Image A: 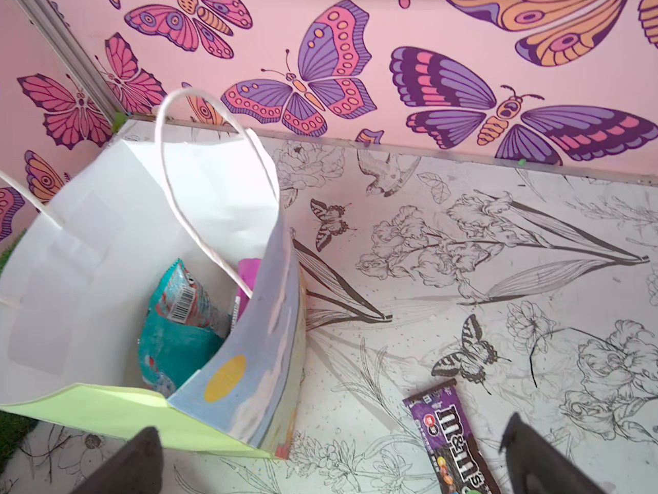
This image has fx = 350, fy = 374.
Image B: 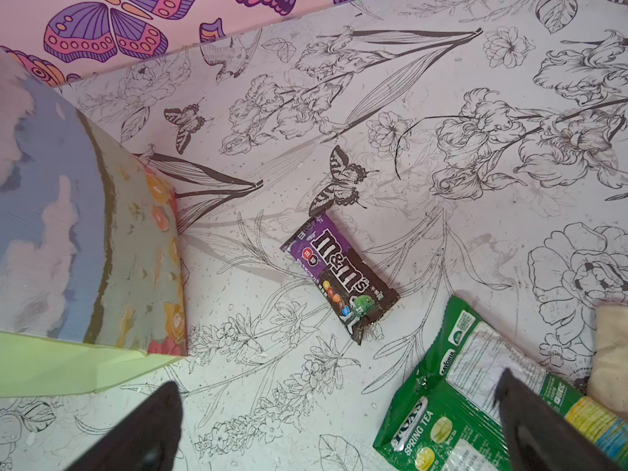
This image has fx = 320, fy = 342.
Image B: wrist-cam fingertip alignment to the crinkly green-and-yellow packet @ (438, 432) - right 0.073 meters and down 0.151 meters
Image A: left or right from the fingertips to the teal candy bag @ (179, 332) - left
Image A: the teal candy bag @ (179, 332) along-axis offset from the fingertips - 0.212 meters
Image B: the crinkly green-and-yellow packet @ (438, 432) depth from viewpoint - 0.237 meters
